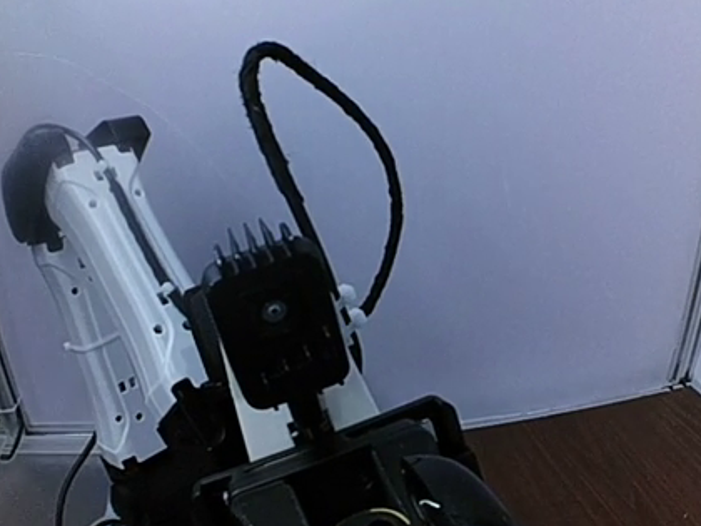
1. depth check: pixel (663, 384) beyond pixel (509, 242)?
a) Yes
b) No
a
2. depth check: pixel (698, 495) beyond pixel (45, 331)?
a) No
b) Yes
a
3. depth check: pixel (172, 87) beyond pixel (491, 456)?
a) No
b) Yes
a
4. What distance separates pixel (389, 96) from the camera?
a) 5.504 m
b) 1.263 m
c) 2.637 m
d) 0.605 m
d
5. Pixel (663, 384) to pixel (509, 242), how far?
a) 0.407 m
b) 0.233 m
a
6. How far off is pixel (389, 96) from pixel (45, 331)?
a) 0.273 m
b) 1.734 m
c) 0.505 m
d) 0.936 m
c
